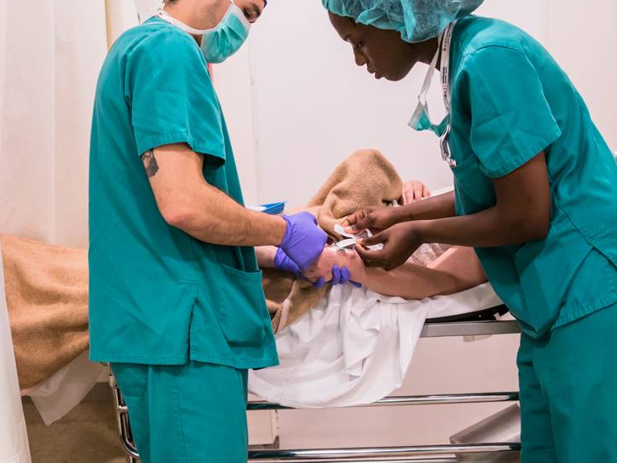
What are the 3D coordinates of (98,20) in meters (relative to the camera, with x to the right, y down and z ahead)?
(-0.58, -0.58, 2.15)

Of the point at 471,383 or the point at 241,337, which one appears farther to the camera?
the point at 471,383

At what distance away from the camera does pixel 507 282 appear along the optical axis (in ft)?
4.77

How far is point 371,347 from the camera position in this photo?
1.64 meters

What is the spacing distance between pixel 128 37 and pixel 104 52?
0.93m

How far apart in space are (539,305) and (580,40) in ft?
4.24

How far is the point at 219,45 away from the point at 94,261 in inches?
18.0

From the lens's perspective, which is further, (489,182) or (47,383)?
(47,383)

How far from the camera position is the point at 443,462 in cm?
200

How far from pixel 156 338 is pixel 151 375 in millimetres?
73

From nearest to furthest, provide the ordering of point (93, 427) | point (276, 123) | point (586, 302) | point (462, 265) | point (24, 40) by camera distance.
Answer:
point (586, 302) < point (462, 265) < point (24, 40) < point (276, 123) < point (93, 427)

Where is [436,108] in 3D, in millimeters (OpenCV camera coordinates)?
(413, -395, 2437)

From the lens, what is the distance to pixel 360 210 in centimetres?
176

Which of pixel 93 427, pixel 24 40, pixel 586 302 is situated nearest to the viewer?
pixel 586 302

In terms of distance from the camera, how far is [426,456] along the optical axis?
2.18 m

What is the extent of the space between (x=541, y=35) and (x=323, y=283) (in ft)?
3.97

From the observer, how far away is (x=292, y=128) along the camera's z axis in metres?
2.48

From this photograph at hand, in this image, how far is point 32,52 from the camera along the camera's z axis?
79.9 inches

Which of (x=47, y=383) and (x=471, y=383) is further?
(x=471, y=383)

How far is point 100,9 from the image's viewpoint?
7.06 ft

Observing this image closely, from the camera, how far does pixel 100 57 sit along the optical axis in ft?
7.06

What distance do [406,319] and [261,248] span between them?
0.36m

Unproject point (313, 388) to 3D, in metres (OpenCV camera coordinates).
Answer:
(0.01, 0.34, 1.65)
